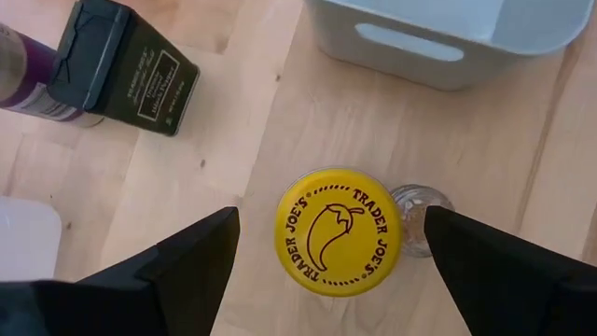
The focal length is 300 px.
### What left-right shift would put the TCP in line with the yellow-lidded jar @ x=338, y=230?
right 3 millimetres

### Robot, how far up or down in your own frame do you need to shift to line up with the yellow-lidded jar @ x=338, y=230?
down 2 millimetres

